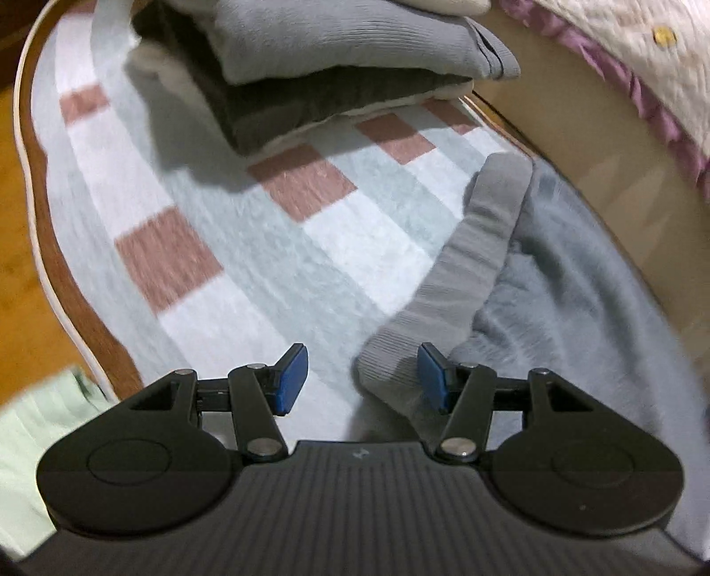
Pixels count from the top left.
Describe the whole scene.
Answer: A black gripper with blue fingertips is at the bottom, over a mat patterned in white, pale blue-grey and reddish brown. Folded grey and dark fabrics are stacked at the top, and a crumpled grey garment lies on the right. A beige surface and a pale cloth with a purple ruffled edge are at the upper right, and a pale green cloth is at the lower left.
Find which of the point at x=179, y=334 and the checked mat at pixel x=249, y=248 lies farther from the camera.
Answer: the checked mat at pixel x=249, y=248
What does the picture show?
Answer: A robot gripper with two blue-tipped fingers faces a checked mat with a stack of folded clothes and a loose grey garment on it.
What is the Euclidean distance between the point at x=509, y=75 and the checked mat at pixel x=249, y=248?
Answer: 37 centimeters
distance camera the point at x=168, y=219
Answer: 21 centimeters
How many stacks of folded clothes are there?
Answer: One stack.
